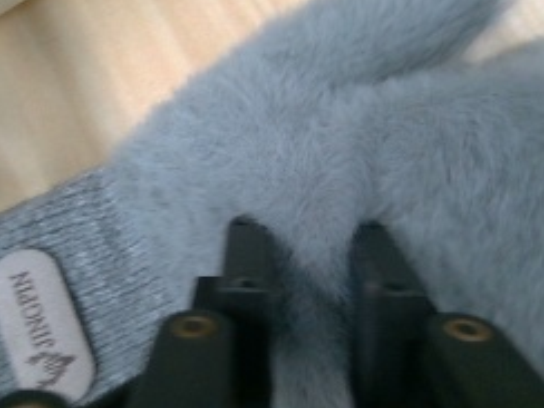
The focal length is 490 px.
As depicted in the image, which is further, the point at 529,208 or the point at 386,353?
the point at 529,208

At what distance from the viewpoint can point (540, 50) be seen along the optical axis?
0.159 m

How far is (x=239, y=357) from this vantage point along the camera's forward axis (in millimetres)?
77

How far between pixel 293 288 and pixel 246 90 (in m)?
0.060

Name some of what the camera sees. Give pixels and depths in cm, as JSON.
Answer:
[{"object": "top mitten", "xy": [471, 137], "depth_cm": 12.3}]

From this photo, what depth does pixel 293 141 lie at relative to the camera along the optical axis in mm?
128

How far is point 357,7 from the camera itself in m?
0.147

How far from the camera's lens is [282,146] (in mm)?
128

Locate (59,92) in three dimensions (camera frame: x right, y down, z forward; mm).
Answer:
(-83, -44, 187)

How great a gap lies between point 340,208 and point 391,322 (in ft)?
0.144

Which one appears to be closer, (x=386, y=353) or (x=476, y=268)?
(x=386, y=353)

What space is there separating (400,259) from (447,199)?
1.42 inches

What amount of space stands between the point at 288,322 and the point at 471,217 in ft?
0.168

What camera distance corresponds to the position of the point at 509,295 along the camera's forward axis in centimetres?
11.4

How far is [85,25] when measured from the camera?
18.9cm

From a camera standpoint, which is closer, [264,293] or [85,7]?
[264,293]

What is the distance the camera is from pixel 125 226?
0.123m

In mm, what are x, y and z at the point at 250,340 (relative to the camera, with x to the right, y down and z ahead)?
(-3, 22, 77)
